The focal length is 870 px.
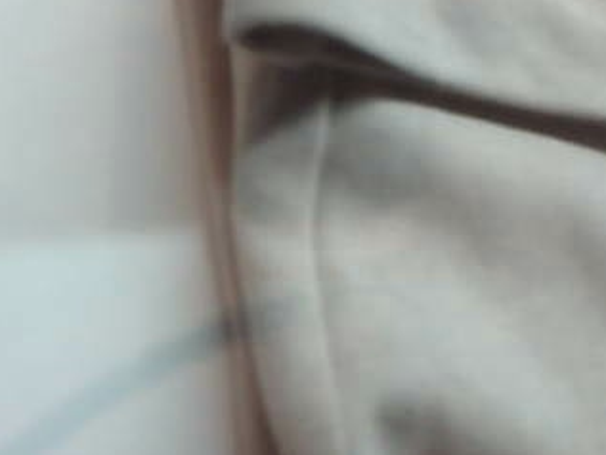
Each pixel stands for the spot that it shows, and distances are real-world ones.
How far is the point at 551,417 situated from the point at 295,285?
0.156 ft

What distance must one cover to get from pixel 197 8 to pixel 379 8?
25 millimetres

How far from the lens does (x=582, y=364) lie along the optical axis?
0.448 ft

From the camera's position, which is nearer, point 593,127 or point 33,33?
point 33,33

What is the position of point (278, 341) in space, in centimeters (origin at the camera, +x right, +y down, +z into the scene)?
(-0.3, 1.5, 12.0)

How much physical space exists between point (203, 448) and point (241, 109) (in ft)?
0.149

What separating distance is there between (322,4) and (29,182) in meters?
0.044

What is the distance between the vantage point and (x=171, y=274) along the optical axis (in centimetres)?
11.8

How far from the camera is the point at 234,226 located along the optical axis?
12.0 centimetres

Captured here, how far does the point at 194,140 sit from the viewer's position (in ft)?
0.391

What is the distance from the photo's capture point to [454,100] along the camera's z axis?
130 millimetres

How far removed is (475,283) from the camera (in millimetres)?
131

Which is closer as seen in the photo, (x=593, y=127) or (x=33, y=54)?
(x=33, y=54)

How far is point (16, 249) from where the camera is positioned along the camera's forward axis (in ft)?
0.367

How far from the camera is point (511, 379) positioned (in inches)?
5.19

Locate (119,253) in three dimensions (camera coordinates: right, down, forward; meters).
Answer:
(-0.023, 0.003, 0.116)

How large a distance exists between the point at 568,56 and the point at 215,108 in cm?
5.8

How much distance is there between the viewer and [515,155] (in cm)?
13.3

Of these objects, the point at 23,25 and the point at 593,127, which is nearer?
the point at 23,25

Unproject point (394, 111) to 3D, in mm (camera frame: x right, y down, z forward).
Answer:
(13, -17, 127)

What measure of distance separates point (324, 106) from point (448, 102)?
20 millimetres
